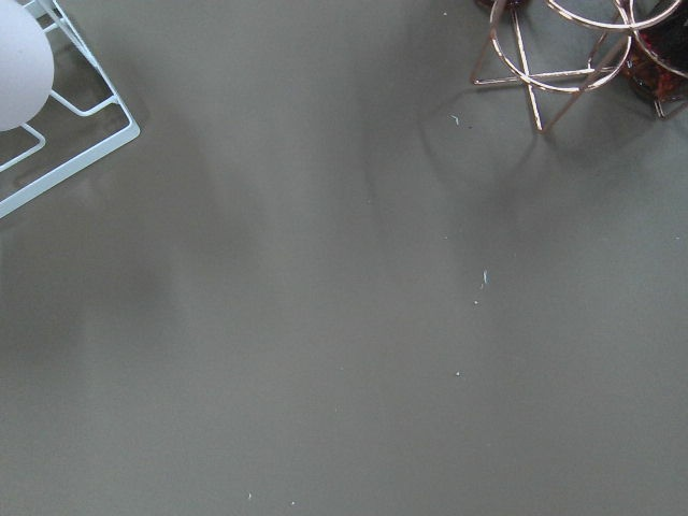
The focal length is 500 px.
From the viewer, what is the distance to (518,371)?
0.323m

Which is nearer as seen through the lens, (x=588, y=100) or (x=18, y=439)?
(x=18, y=439)

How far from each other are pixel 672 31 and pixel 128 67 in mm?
373

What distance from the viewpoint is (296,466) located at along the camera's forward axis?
1.028 feet

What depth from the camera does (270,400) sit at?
32.1 centimetres

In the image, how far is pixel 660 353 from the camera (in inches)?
12.78

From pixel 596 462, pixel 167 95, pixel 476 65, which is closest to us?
pixel 596 462

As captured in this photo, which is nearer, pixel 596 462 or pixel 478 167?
pixel 596 462

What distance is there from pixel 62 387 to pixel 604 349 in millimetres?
353

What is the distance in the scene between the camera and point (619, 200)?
34.6 centimetres

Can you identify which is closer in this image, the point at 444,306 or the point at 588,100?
the point at 444,306

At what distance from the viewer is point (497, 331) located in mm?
328

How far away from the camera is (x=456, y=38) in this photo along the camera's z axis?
0.373 m

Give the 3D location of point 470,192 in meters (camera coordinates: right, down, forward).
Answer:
(0.088, -0.047, 0.348)

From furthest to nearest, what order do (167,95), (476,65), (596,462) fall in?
(167,95) → (476,65) → (596,462)

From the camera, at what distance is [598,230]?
1.121 ft

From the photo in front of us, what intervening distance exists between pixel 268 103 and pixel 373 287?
154 mm

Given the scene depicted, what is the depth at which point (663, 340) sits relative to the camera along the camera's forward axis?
0.327 m

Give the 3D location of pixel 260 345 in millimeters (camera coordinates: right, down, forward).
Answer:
(-55, 56, 329)

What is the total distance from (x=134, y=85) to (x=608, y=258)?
0.357 metres

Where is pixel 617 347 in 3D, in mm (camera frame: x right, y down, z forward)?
(178, 57, 326)

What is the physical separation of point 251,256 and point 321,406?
0.110m

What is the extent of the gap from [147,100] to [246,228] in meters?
0.123
